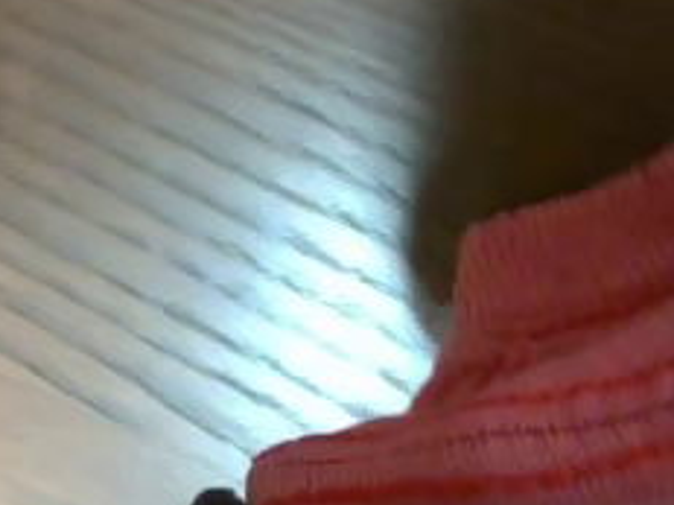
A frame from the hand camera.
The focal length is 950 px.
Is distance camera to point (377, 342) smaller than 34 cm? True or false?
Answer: True
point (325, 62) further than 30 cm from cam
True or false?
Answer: False
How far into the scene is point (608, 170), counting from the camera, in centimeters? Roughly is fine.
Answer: Looks like 13 cm.
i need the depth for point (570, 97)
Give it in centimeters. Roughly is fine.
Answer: The camera is 12 cm from point (570, 97).
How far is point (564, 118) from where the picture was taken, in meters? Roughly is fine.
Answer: Its depth is about 0.12 m.
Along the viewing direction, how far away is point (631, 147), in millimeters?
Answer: I'd say 124 mm.
